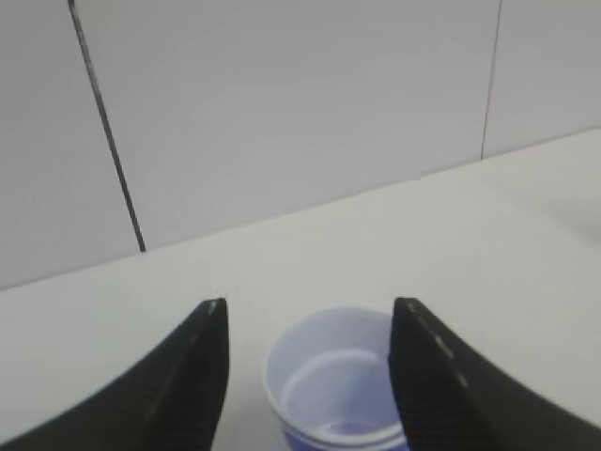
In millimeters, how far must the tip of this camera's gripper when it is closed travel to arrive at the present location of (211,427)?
33

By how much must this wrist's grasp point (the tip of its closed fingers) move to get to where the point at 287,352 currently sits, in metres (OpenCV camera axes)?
(-0.008, 0.034, 0.092)

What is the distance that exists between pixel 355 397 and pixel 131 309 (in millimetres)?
210

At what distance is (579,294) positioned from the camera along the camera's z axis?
1.135 feet

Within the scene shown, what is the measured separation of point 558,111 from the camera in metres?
0.581

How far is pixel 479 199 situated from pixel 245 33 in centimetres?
28.4

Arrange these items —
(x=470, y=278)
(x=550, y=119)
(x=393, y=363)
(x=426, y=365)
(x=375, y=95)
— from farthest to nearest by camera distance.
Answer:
(x=550, y=119)
(x=375, y=95)
(x=470, y=278)
(x=393, y=363)
(x=426, y=365)

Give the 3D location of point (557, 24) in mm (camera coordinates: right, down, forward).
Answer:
(285, -205, 517)

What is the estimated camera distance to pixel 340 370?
0.224 metres

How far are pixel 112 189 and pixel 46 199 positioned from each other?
1.97 inches

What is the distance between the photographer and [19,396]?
0.300m

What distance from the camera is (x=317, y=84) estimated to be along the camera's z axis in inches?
16.95

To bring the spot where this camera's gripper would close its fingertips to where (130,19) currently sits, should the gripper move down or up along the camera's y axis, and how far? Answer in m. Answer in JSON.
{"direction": "up", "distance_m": 0.173}

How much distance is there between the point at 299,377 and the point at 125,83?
0.877ft

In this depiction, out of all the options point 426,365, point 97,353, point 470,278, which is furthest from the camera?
point 470,278

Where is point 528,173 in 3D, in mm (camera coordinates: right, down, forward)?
(256, -41, 524)

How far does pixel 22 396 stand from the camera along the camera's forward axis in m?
0.301

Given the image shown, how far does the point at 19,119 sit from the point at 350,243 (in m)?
0.284

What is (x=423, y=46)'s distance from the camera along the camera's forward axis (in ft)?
1.508

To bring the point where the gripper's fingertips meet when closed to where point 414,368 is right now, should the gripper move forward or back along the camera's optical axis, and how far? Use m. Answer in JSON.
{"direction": "back", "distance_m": 0.022}

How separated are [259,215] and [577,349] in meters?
0.291

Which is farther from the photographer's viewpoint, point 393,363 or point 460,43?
point 460,43

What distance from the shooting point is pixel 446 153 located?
537 millimetres

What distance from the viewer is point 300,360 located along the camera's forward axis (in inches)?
8.55

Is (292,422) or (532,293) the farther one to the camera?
(532,293)

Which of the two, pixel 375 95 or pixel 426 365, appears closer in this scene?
pixel 426 365

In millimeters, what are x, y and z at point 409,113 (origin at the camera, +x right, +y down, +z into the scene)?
(116, -102, 490)
